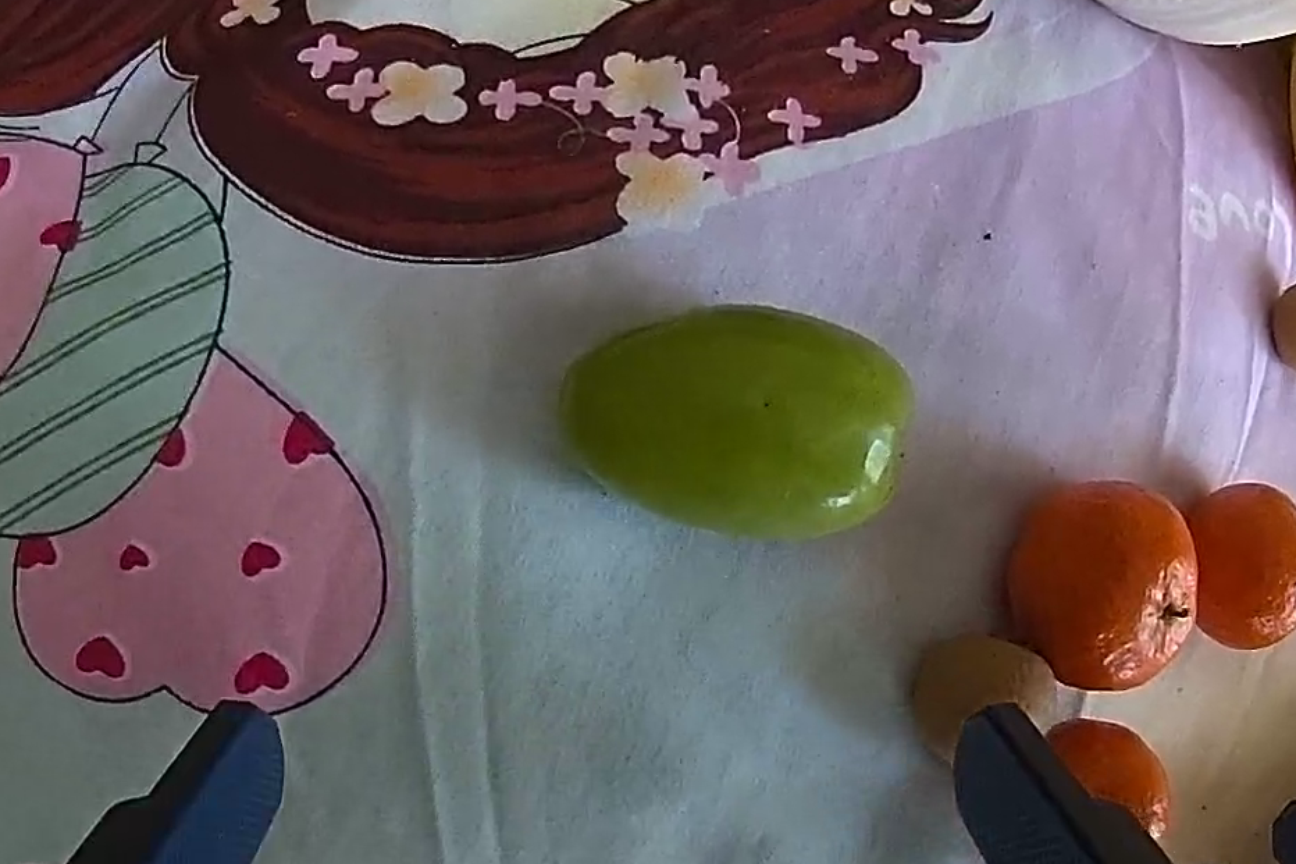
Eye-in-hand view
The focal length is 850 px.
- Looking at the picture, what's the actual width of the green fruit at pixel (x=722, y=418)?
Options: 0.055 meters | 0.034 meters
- 0.034 meters
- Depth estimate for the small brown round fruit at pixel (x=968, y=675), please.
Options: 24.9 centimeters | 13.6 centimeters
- 13.6 centimeters
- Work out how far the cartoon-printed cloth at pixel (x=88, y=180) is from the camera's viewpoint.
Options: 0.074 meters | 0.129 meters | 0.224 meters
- 0.129 meters
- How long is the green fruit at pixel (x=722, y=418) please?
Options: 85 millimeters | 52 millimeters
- 52 millimeters
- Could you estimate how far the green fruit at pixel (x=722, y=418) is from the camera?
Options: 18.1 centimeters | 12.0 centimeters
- 12.0 centimeters
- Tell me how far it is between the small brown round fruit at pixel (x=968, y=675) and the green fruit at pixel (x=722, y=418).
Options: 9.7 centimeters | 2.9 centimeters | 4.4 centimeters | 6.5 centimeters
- 6.5 centimeters
